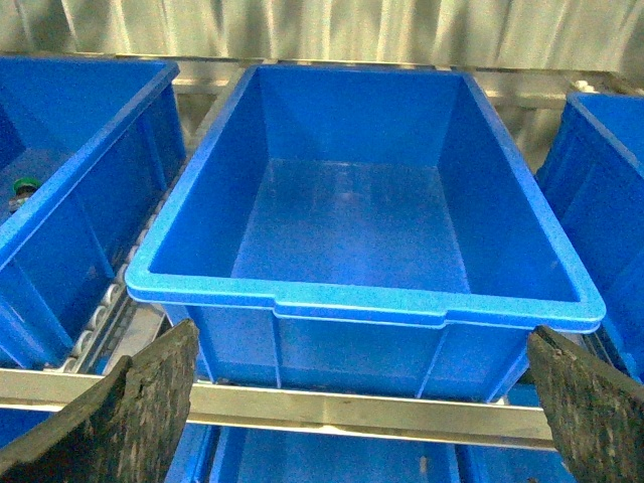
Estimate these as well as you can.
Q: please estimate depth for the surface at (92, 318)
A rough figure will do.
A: 0.44 m
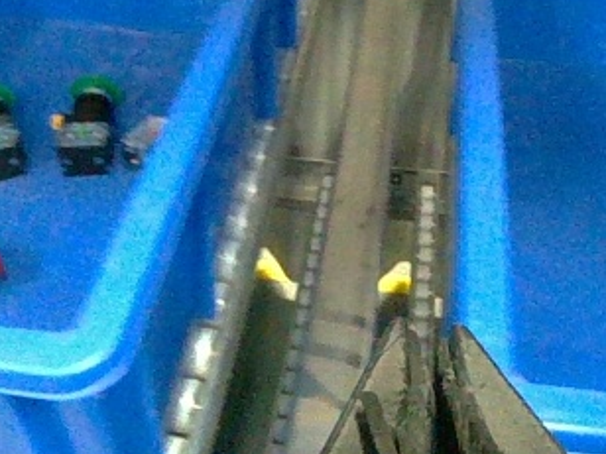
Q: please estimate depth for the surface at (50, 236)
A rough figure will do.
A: 0.55 m
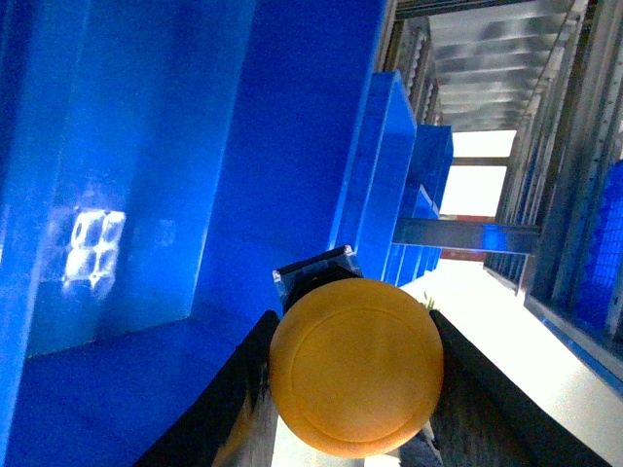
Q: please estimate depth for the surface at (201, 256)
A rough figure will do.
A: 0.49 m
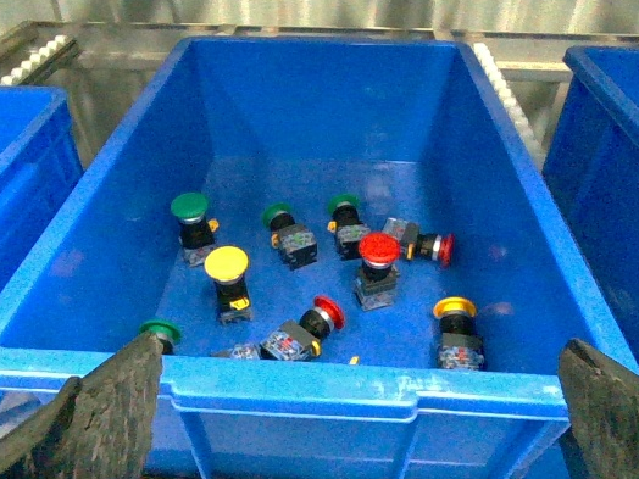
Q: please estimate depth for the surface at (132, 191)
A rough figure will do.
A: 0.44 m
